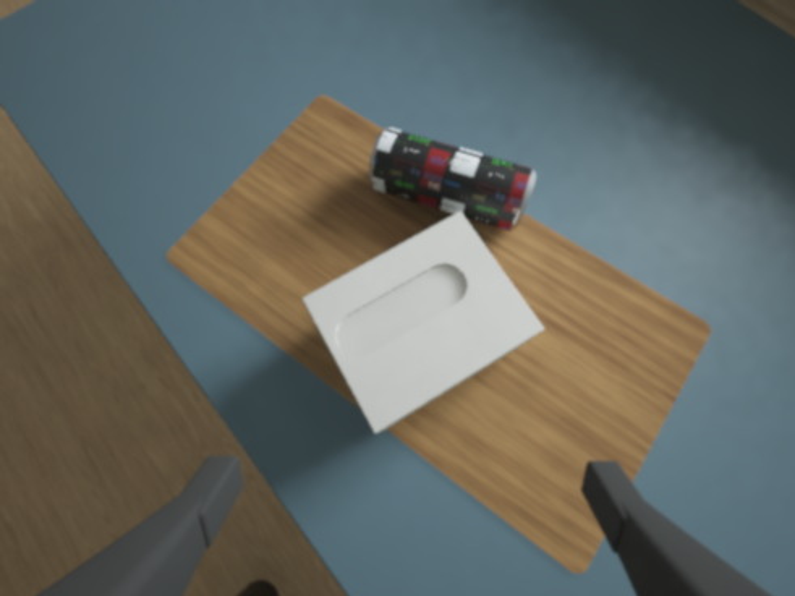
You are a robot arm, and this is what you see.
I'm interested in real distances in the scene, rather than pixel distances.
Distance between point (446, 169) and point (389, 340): 14.8 centimetres
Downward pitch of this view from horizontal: 72 degrees
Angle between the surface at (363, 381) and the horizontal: 0 degrees
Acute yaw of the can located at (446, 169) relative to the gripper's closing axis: 19 degrees
